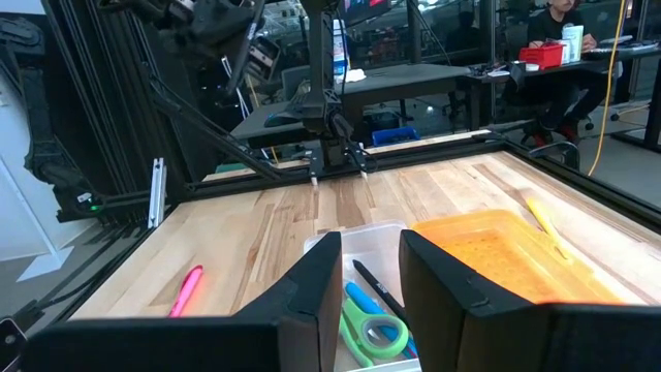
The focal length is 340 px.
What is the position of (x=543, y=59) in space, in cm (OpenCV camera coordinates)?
(137.1, -83.9, 220.0)

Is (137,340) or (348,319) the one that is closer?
(137,340)

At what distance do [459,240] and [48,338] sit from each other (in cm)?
44.2

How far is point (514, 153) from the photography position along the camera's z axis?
0.70 meters

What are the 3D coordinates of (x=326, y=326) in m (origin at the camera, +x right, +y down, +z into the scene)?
(-0.002, 0.028, 0.066)

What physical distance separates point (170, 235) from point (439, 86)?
0.84m

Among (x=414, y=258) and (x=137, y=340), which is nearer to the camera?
(x=137, y=340)

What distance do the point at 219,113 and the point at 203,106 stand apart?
16.7cm

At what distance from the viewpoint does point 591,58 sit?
7.259 feet

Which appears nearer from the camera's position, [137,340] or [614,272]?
[137,340]

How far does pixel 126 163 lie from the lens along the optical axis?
8.838ft

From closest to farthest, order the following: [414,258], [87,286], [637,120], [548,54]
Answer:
1. [414,258]
2. [87,286]
3. [548,54]
4. [637,120]

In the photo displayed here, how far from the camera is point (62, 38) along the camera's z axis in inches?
91.31

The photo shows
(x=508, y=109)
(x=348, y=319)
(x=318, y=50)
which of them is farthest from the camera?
(x=508, y=109)

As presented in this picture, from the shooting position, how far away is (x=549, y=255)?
1.156 ft

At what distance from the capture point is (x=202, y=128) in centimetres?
69.7

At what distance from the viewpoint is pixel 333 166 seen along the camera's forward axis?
75.0 cm

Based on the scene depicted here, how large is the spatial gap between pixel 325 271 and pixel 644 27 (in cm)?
438.6

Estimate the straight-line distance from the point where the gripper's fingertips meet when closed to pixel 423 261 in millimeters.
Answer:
32

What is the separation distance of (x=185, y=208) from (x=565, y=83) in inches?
110.12

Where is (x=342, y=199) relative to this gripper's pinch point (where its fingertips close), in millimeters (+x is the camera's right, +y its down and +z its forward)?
(-2, 9, 514)

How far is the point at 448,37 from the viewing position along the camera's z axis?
11.045 feet

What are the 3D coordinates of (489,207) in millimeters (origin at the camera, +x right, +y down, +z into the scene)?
(232, 33, 510)

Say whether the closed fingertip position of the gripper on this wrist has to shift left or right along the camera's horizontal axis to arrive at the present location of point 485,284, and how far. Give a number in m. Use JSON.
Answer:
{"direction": "right", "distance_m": 0.019}

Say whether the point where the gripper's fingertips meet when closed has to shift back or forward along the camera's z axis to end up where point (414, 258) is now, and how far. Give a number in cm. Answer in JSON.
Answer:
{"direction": "back", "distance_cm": 2.6}

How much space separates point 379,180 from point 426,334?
61.3cm

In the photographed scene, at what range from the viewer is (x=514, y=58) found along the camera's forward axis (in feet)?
8.75
